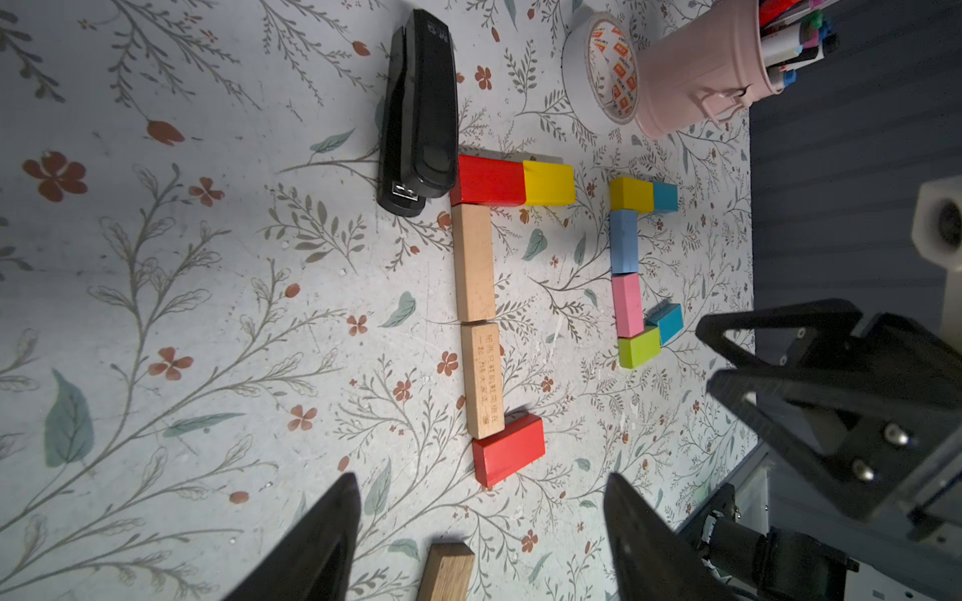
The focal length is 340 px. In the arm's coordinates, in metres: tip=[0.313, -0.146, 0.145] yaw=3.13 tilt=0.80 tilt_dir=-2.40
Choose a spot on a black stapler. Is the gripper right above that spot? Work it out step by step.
Black stapler: pixel (419, 104)
Where the gripper would land: (351, 402)
Offset right in the image ≈ 0.018 m
Offset up in the image ≈ 0.148 m
Image right, in the arm's axes = (cos(yaw), sin(yaw)) = (cos(3.13), sin(3.13)) = (-1.000, 0.012)
Image up, in the arm's axes = (-sin(yaw), cos(yaw)) = (-0.012, -1.000)
Move = offset right × image right + offset up × image up = 0.018 × (-1.000, 0.012) + 0.148 × (-0.012, -1.000) = (-0.020, -0.148) m
Goal = tip + move = (0.313, -0.146) + (-0.020, -0.148) = (0.293, -0.294) m
Length of the move = √((-0.020)² + (-0.148)²) = 0.149 m
Lined up (within 0.02 m)? 0.149 ≥ 0.02, so no
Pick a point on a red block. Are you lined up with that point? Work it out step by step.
Red block: pixel (487, 182)
Where the gripper would land: (351, 402)
Offset right in the image ≈ 0.085 m
Offset up in the image ≈ 0.134 m
Image right, in the arm's axes = (cos(yaw), sin(yaw)) = (cos(3.13), sin(3.13)) = (-1.000, 0.012)
Image up, in the arm's axes = (-sin(yaw), cos(yaw)) = (-0.012, -1.000)
Move = offset right × image right + offset up × image up = 0.085 × (-1.000, 0.012) + 0.134 × (-0.012, -1.000) = (-0.087, -0.133) m
Goal = tip + move = (0.313, -0.146) + (-0.087, -0.133) = (0.226, -0.279) m
Length of the move = √((-0.087)² + (-0.133)²) = 0.159 m
Lined up (within 0.02 m)? 0.159 ≥ 0.02, so no
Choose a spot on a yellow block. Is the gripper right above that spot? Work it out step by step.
Yellow block: pixel (548, 183)
Where the gripper would land: (351, 402)
Offset right in the image ≈ 0.147 m
Offset up in the image ≈ 0.146 m
Image right, in the arm's axes = (cos(yaw), sin(yaw)) = (cos(3.13), sin(3.13)) = (-1.000, 0.012)
Image up, in the arm's axes = (-sin(yaw), cos(yaw)) = (-0.012, -1.000)
Move = offset right × image right + offset up × image up = 0.147 × (-1.000, 0.012) + 0.146 × (-0.012, -1.000) = (-0.149, -0.144) m
Goal = tip + move = (0.313, -0.146) + (-0.149, -0.144) = (0.164, -0.290) m
Length of the move = √((-0.149)² + (-0.144)²) = 0.207 m
Lined up (within 0.02 m)? 0.207 ≥ 0.02, so no
